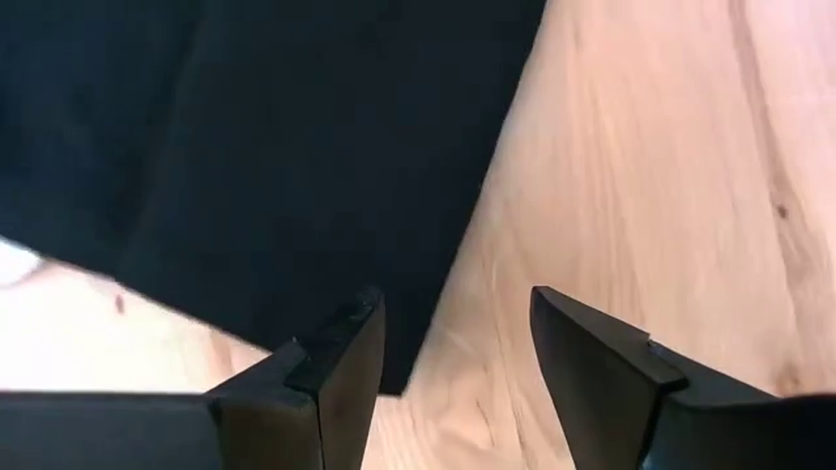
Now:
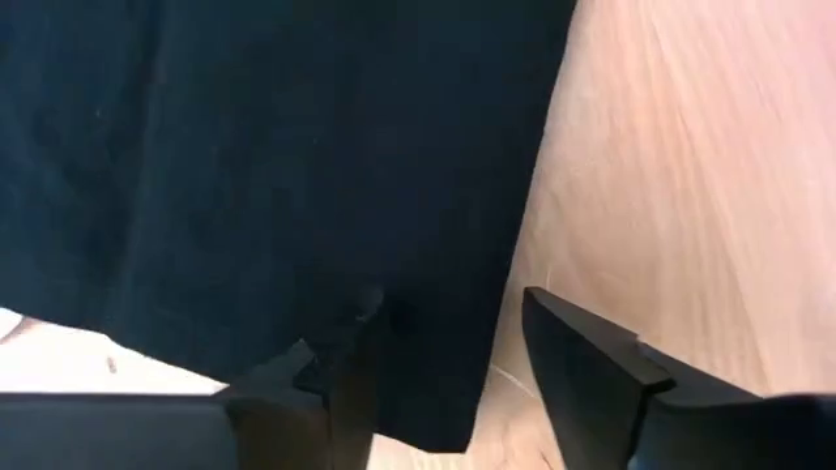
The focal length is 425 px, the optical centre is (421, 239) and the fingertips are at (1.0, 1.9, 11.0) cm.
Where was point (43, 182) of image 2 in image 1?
[81, 144]
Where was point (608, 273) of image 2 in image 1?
[541, 261]
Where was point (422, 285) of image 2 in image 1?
[394, 257]
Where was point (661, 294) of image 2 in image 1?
[579, 281]
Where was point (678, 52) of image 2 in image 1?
[607, 97]
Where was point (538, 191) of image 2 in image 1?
[493, 194]
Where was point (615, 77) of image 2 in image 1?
[558, 112]
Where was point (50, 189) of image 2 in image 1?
[86, 152]
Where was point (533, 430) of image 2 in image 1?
[472, 382]
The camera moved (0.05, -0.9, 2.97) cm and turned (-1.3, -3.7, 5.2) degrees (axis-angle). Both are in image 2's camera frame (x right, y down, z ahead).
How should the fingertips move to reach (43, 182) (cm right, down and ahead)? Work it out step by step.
Match in image 1: (81, 144)
Lens distortion: small
Corrected for the turn = (81, 144) rotated by (1.3, 3.7, -5.2) degrees = (115, 167)
Disparity in x = 115 - 43 = 72 px
Pixels from centre = 115 - 421 = -306 px
Depth = (focal length · move right - pixels from centre · move ahead) / disparity = (425 · 0.05 - (-306) · 2.97) / 72 = (21.25 - (-908.82)) / 72 = 930.07 / 72 = 12.9 cm
Right of the camera = (x - centre x) · depth / focal length = (43 - 421) · 12.9 / 425 = -11.5 cm
Down from the camera = (y - centre y) · depth / focal length = (182 - 239) · 12.9 / 425 = -1.7 cm
From the fingertips = (right, down, depth) - fingertips = (-11.5, -1.7, 12.9) - (1.0, 1.9, 11.0) = (-12.5, -3.6, 1.9) cm
Is that point where the fingertips would close? no
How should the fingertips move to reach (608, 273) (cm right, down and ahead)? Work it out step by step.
Match in image 1: (541, 261)
Lens distortion: small
Corrected for the turn = (541, 261) rotated by (1.3, 3.7, -5.2) degrees = (572, 239)
Disparity in x = 572 - 608 = -36 px
Pixels from centre = 572 - 421 = 151 px
Depth = (focal length · move right - pixels from centre · move ahead) / disparity = (425 · 0.05 - 151 · 2.97) / (-36) = (21.25 - 448.47) / (-36) = -427.22 / (-36) = 11.9 cm
Right of the camera = (x - centre x) · depth / focal length = (608 - 421) · 11.9 / 425 = 5.2 cm
Down from the camera = (y - centre y) · depth / focal length = (273 - 239) · 11.9 / 425 = 1.0 cm
From the fingertips = (right, down, depth) - fingertips = (5.2, 1.0, 11.9) - (1.0, 1.9, 11.0) = (4.2, -0.9, 0.9) cm
Is that point where the fingertips would close? maybe
